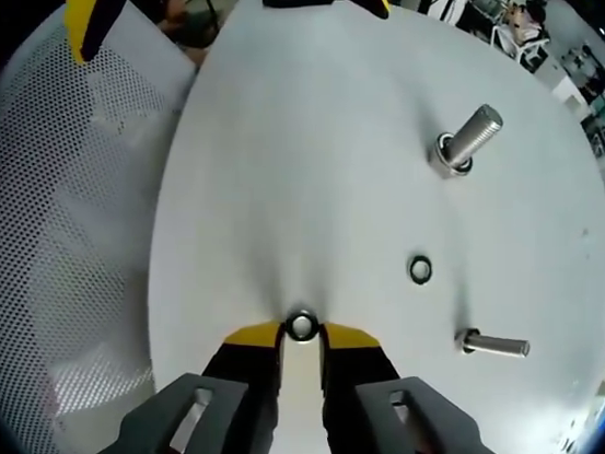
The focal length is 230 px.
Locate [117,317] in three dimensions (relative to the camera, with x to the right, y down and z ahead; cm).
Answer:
(-13.2, 6.7, 11.8)

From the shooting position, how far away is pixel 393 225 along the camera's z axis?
0.140 meters

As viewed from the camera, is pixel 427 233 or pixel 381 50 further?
pixel 381 50

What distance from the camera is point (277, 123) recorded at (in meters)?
0.158

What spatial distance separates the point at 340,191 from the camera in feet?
0.476

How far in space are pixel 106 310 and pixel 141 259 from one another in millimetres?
49

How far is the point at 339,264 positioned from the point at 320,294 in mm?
21

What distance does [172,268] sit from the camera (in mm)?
128

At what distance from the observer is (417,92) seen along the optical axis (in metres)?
0.178

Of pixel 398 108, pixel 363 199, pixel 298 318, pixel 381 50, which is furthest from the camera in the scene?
pixel 381 50

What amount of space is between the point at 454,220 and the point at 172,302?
200mm

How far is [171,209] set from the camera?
0.138 m

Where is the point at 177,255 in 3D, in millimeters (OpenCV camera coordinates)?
(-78, 18, 131)

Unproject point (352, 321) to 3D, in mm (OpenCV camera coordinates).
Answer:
(29, 54, 124)

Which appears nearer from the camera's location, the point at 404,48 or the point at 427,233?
the point at 427,233

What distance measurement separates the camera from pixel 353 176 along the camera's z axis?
5.84 inches

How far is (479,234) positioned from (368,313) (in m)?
0.110

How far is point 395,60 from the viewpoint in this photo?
0.191m

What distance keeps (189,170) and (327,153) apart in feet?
0.319

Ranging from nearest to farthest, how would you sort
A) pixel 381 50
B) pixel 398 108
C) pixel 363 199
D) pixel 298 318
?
pixel 298 318
pixel 363 199
pixel 398 108
pixel 381 50

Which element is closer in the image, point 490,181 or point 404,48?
point 490,181

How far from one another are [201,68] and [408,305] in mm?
272

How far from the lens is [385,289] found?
0.130 metres
